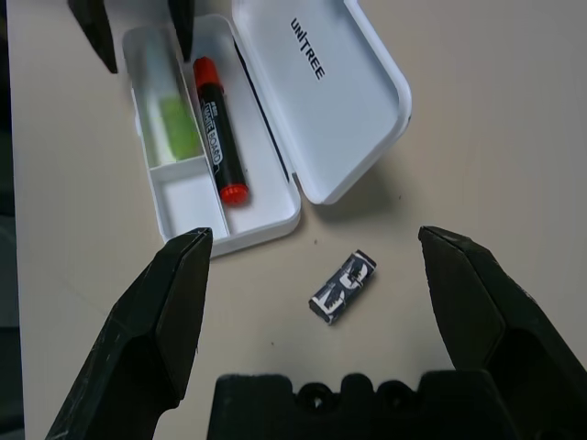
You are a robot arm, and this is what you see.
| the small silver-black cylinder near (x=342, y=285) width, estimated | 0.6 inches |
| the small silver-black cylinder near (x=342, y=285) len | 1.7 inches |
| camera depth of the small silver-black cylinder near (x=342, y=285) | 7.9 inches |
